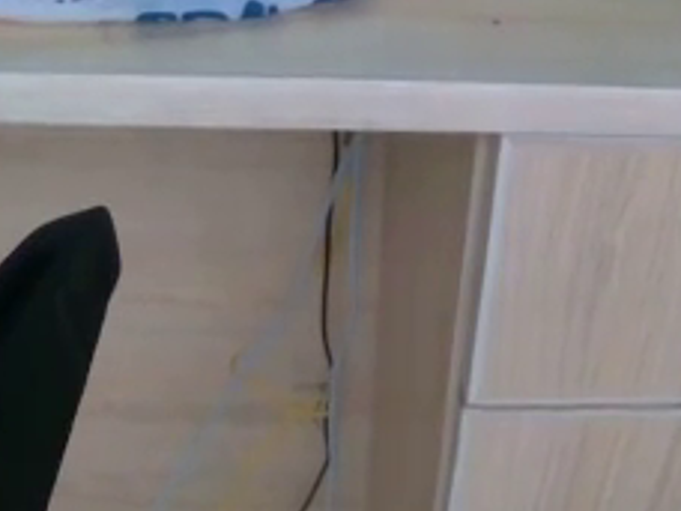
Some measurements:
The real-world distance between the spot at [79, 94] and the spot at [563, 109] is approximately 6.0 in.
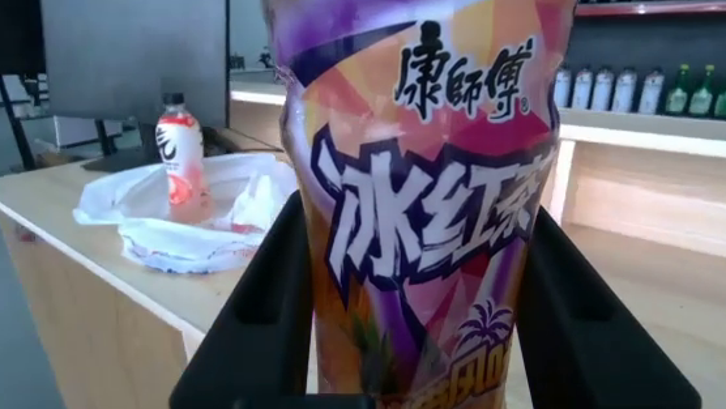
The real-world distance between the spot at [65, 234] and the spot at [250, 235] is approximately 13.7 in.
